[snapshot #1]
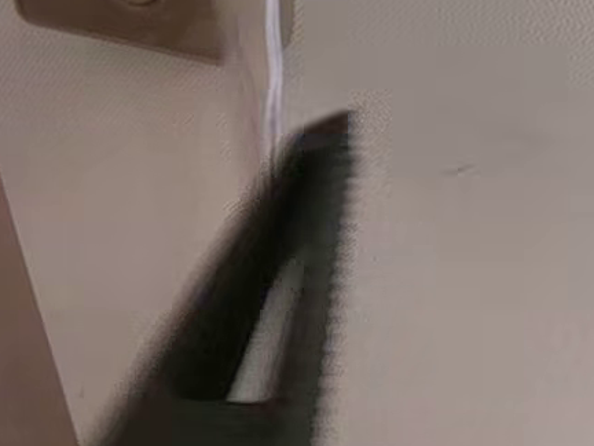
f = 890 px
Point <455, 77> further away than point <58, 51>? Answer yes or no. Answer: no
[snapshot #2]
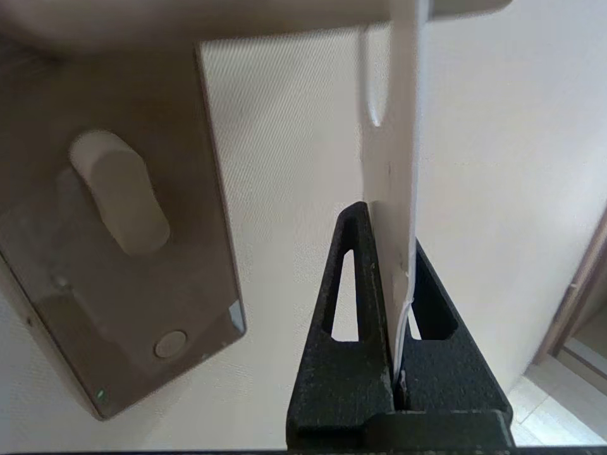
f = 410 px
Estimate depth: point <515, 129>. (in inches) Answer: ~15.7 inches
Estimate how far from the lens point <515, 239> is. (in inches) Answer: ~21.1 inches
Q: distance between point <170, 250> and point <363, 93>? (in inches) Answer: ~5.8 inches
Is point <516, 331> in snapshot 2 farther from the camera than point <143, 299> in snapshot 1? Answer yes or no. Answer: yes
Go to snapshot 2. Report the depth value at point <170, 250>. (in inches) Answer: ~7.2 inches
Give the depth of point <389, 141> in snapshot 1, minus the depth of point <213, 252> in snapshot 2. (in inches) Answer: 3.0 inches
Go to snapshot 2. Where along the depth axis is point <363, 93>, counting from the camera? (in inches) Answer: ~9.8 inches
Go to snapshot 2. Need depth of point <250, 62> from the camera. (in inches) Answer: ~7.7 inches
